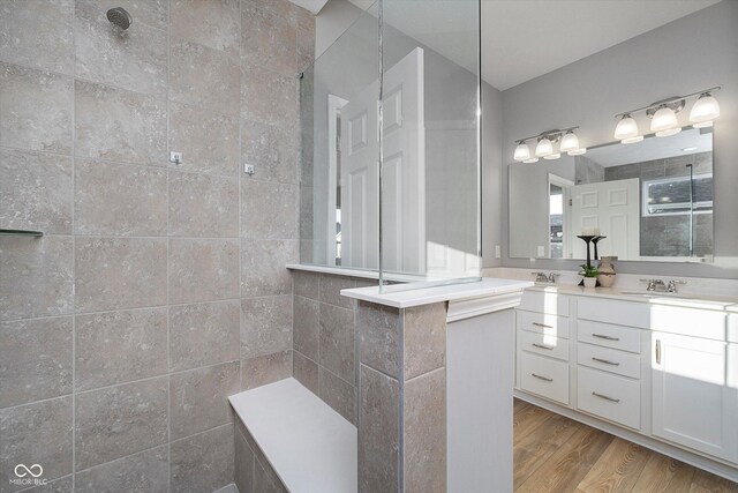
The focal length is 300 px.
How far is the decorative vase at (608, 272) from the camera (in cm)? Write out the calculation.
Opposite edges: (607, 256), (606, 287)
Actual span: about 24.1 cm
Span in the image = sqrt((607 - 606)^2 + (287 - 256)^2) = 31 px
Depth = focal length * actual span / span in the image = 300 * 24.1 / 31 = 233.2 cm
